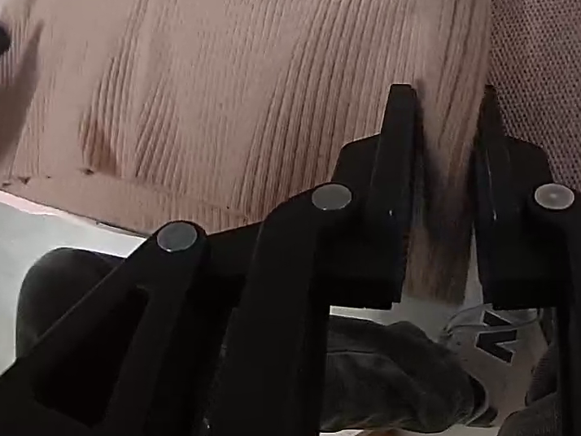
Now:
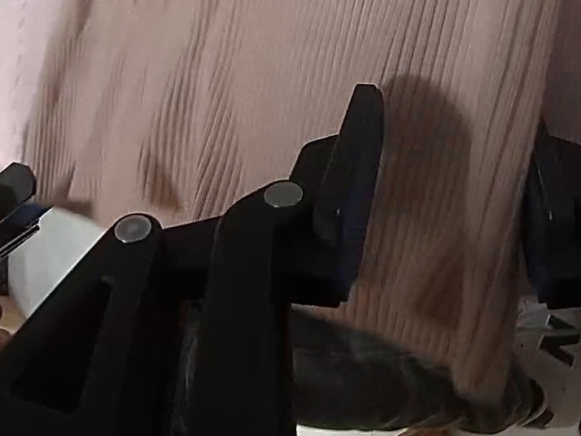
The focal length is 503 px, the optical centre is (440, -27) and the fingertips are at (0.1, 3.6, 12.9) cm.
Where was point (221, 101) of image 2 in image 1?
[159, 65]
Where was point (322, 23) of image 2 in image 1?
out of view
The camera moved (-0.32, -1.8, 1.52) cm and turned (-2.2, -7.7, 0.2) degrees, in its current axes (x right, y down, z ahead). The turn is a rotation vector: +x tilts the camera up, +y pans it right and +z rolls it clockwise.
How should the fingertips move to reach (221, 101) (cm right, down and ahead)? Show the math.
In image 1: (159, 65)
Lens distortion: large, but it has little effect on this depth
Corrected for the turn = (159, 65) rotated by (2.2, 7.7, -0.2) degrees = (244, 41)
Shift in y = 41 - 101 = -60 px
Pixels from centre = 41 - (-27) = 68 px
Depth = (focal length * move down - pixels from centre * move ahead) / shift = (503 * (-1.8) - 68 * 1.52) / (-60) = (-905.4 - 103.36) / (-60) = -1008.76 / (-60) = 16.8 cm
Right of the camera ≈ -8.0 cm
Down from the camera ≈ 4.7 cm
Offset = (right, down, depth) - fingertips = (-8.0, 4.7, 16.8) - (0.1, 3.6, 12.9) = (-8.1, 1.1, 3.9) cm
If I closed now, would that point be between the fingertips? no
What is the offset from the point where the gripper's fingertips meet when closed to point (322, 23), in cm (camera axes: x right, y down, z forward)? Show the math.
In image 1: out of view, so can't triangulate
Estimated depth ≈ 16.2 cm
Right of the camera = (x - centre x) * depth / focal length = (322 - 440) * 16.2 / 503 = -3.8 cm
Down from the camera = (y - centre y) * depth / focal length = (23 - (-27)) * 16.2 / 503 = 1.6 cm
Offset = (right, down, depth) - fingertips = (-3.8, 1.6, 16.2) - (0.1, 3.6, 12.9) = (-3.9, -2.0, 3.3) cm
If I closed now, would that point be between the fingertips? no
